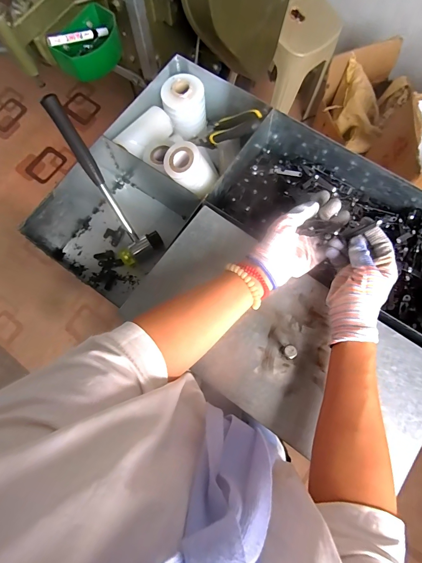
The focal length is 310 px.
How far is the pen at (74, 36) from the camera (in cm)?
62.6
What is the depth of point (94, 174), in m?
0.486
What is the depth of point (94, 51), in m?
0.606
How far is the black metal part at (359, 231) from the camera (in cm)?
39.0
